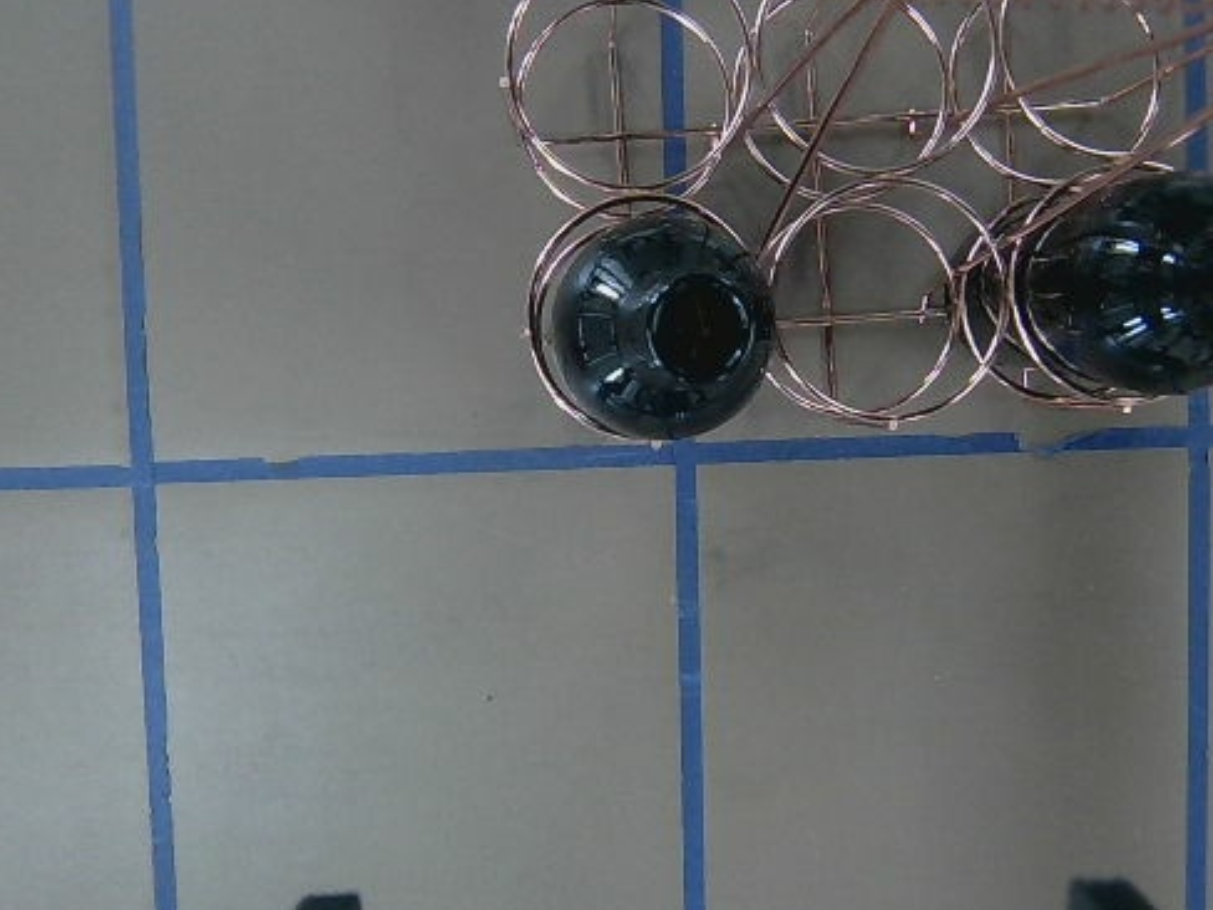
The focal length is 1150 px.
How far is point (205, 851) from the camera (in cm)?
53.0
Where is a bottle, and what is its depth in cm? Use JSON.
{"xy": [662, 319], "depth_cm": 26.5}
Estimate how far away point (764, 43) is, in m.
0.514
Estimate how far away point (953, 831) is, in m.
0.539
